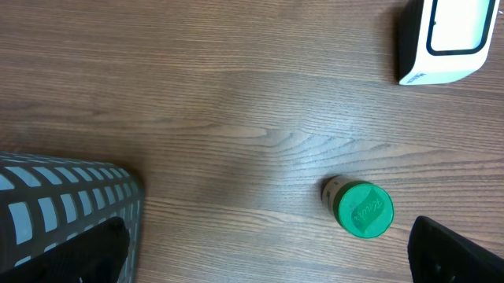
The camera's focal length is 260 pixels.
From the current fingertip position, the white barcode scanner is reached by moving 237 mm to the right, 64 mm up and 270 mm forward.
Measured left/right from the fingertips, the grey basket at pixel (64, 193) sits 149 mm to the left.
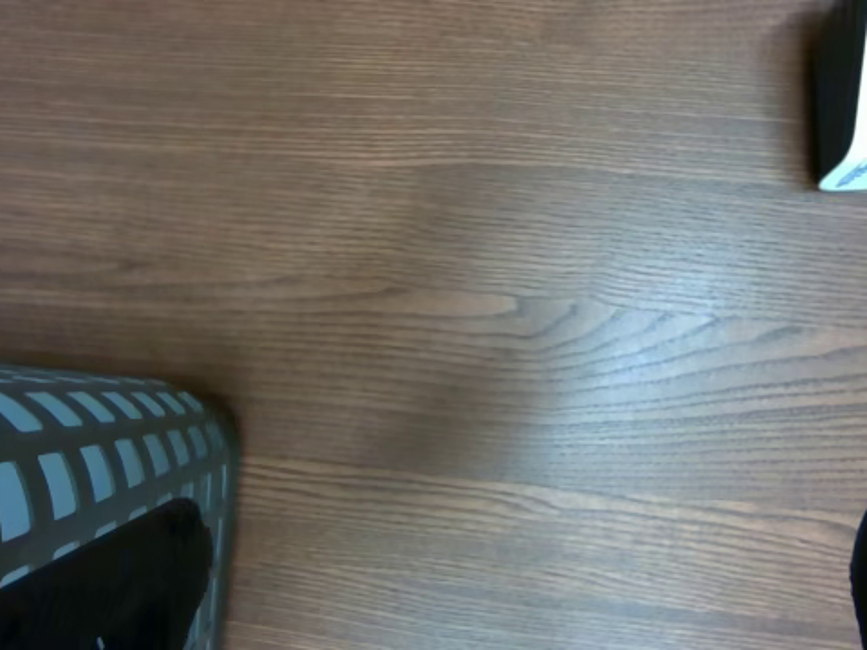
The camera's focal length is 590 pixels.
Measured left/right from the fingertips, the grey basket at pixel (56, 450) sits 154 mm to the left.
